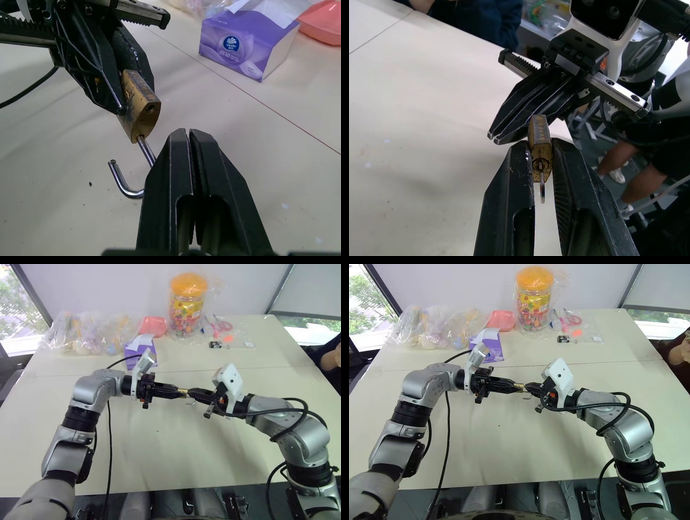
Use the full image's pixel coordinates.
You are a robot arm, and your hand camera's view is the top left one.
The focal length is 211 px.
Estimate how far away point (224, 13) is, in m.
0.310
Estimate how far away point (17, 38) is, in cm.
10.8
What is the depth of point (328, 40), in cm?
35.1
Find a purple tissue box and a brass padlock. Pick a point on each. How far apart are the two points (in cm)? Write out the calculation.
Purple tissue box: pixel (250, 40), depth ≈ 28.2 cm
Brass padlock: pixel (140, 111), depth ≈ 8.8 cm
Offset in the image plane ≈ 16.6 cm
Depth offset = 28.2 - 8.8 = 19.4 cm
Total distance = √(offset in the image plane² + depth offset²) = √(16.6² + 19.4²) = 25.5 cm
